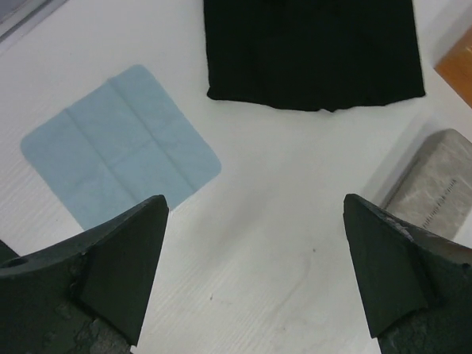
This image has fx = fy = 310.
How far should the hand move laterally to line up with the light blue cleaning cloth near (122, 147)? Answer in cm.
12.4 to the left

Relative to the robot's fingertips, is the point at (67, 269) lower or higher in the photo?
lower

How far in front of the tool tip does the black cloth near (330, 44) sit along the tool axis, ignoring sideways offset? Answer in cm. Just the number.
19.3

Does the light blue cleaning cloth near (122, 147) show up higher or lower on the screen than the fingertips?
higher

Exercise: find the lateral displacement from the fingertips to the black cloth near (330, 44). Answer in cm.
7.2 to the right

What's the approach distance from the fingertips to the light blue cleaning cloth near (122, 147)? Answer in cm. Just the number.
11.6

